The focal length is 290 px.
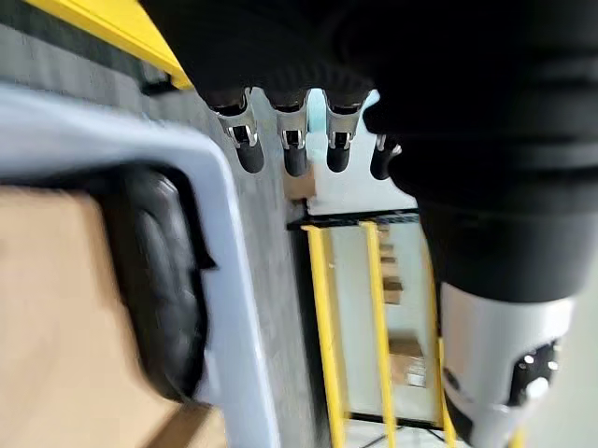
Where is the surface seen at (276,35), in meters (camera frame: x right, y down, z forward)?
(-0.006, -0.046, 0.065)

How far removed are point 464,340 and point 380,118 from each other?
0.179ft

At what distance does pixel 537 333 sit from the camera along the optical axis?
60 mm

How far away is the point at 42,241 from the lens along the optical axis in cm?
23.8

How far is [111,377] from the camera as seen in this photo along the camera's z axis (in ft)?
0.936

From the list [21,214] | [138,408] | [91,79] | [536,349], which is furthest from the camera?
[91,79]

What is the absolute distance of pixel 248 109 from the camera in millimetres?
135

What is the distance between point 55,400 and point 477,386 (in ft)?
1.027

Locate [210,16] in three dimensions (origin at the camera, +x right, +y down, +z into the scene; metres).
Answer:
(-0.021, -0.049, 0.064)

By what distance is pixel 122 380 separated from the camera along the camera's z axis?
0.973 feet

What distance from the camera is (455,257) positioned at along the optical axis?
0.209ft

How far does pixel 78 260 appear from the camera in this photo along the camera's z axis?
26.1cm

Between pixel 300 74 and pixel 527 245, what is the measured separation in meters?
0.065

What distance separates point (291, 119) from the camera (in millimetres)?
153

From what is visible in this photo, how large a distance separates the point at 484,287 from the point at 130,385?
13.95 inches

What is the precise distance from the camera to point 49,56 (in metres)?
0.635

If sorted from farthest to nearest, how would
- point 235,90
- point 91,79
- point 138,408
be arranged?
point 91,79
point 138,408
point 235,90

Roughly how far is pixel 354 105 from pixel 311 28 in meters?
0.087

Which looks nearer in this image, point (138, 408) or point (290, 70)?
point (290, 70)

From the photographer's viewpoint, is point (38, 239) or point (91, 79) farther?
point (91, 79)

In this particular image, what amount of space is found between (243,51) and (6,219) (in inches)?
10.05

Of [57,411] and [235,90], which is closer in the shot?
[235,90]

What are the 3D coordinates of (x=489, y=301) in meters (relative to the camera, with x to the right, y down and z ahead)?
(0.039, 0.013, 0.061)
